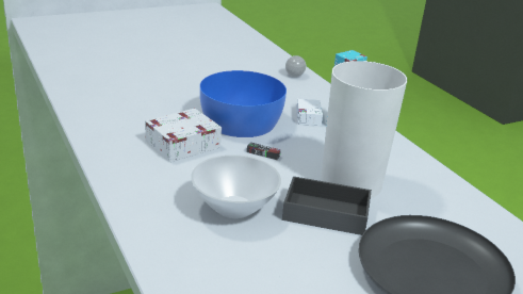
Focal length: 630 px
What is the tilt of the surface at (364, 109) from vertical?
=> approx. 2 degrees
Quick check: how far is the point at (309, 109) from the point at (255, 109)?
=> approx. 13.7 cm
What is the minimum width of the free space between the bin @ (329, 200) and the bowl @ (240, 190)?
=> approx. 1.6 cm
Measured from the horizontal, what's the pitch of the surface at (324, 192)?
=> approx. 89 degrees
